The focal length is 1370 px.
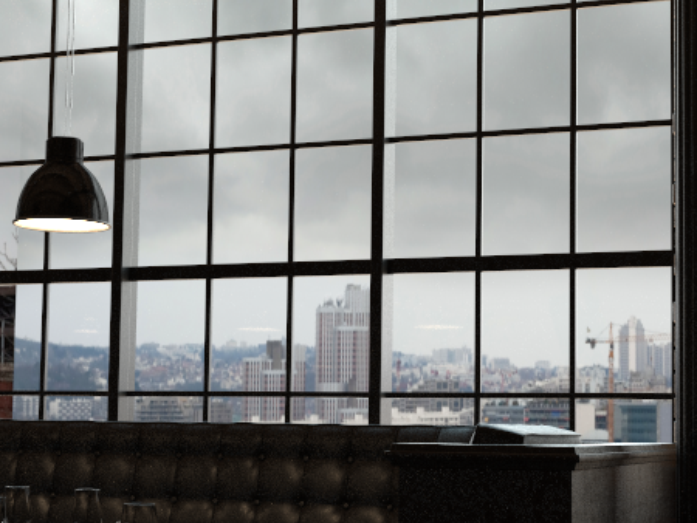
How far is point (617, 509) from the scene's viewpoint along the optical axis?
3.78 metres

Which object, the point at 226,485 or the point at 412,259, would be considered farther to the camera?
the point at 412,259

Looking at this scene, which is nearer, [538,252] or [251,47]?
[538,252]

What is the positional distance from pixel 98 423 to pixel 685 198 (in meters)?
2.64

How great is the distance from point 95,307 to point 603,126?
241 cm

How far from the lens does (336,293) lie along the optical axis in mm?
5830

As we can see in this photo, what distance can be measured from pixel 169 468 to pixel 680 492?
2.17 meters

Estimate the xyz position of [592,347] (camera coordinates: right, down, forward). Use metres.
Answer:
(0.96, 0.34, 5.42)

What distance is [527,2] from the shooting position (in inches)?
224

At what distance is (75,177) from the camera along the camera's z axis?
404cm

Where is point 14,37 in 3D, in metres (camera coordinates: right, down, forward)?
(-1.58, -1.06, 6.57)

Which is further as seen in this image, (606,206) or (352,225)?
(352,225)

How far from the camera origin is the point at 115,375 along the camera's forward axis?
6064 mm

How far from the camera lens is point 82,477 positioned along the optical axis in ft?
18.0

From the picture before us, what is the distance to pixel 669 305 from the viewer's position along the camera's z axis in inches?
210

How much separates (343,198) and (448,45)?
0.78m

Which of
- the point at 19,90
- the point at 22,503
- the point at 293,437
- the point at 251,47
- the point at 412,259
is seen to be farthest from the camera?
the point at 19,90

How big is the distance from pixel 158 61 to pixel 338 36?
0.87 meters

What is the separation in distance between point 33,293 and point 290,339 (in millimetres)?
1320

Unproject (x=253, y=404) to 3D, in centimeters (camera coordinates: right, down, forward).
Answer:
(-41, 62, 590)

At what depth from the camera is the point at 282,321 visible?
5902 millimetres

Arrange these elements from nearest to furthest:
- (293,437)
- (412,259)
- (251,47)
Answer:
1. (293,437)
2. (412,259)
3. (251,47)

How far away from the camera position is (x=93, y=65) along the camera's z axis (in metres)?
6.39
